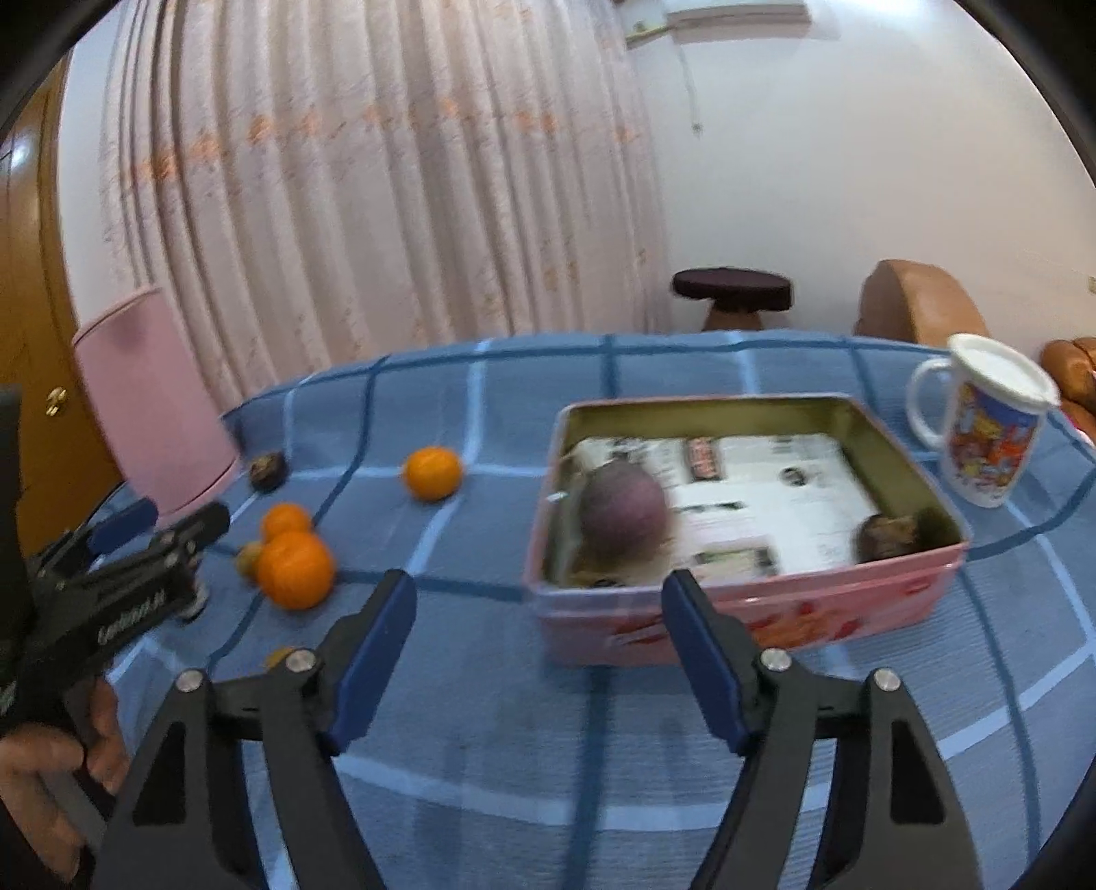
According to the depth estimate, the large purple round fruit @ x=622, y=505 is 0.18 m from the camera.
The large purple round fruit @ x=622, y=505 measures 0.04 m across.
